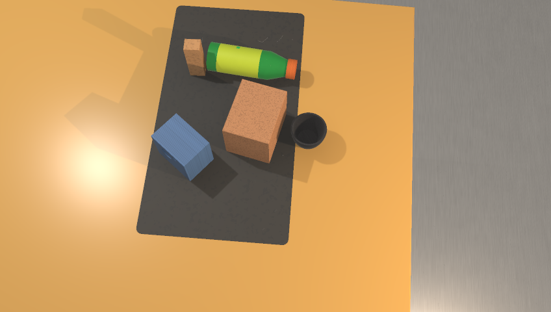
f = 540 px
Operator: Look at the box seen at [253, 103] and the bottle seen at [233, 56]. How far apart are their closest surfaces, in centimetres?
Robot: Roughly 3.6 cm.
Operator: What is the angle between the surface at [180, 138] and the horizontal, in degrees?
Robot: Roughly 0°.
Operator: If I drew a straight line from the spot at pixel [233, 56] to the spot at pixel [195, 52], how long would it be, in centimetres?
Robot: Roughly 5.9 cm.
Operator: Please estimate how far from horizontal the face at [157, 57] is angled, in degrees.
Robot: Roughly 0°.
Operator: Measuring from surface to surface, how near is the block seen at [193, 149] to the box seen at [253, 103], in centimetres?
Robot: Roughly 2.2 cm.
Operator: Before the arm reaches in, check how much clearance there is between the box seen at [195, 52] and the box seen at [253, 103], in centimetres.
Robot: Roughly 7.8 cm.
